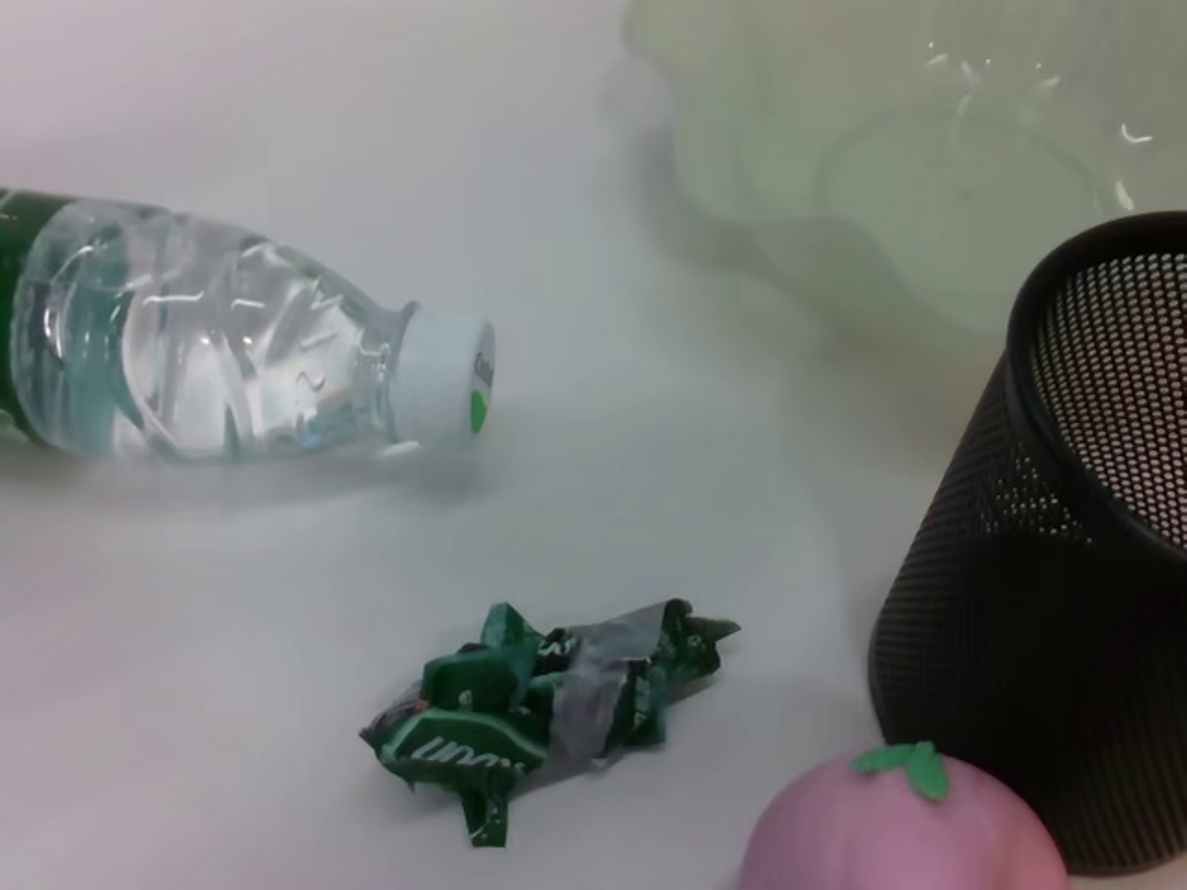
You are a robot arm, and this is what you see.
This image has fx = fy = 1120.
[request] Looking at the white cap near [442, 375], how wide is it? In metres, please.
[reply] Just about 0.024 metres.
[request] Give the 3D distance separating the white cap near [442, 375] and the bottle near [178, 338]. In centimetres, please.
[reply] 5.7 centimetres or so.
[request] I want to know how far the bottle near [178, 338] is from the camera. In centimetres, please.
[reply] About 24.5 centimetres from the camera.
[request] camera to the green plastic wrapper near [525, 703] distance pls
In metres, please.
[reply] 0.219 metres, roughly.
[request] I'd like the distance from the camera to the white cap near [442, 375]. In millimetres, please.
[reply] Roughly 251 millimetres.
